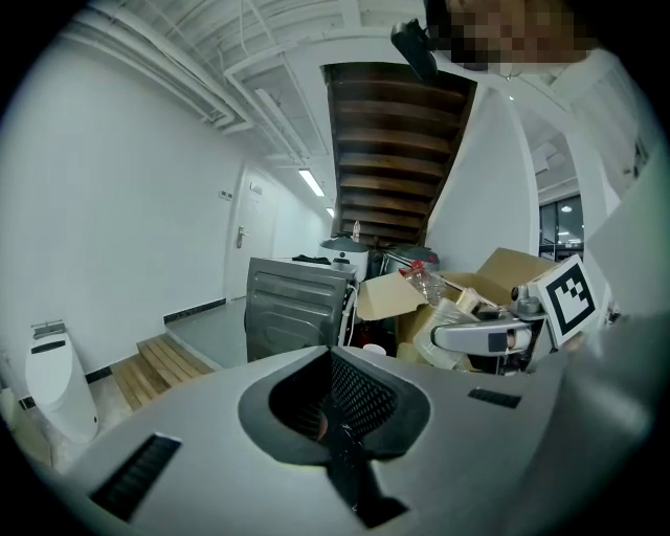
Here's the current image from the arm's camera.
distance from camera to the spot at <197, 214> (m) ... 1.4
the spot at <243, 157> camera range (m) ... 1.8
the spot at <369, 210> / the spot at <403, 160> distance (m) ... 0.9
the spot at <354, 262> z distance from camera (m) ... 1.5
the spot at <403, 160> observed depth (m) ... 1.4
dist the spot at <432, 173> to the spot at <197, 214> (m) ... 2.7
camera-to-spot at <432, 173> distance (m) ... 1.4
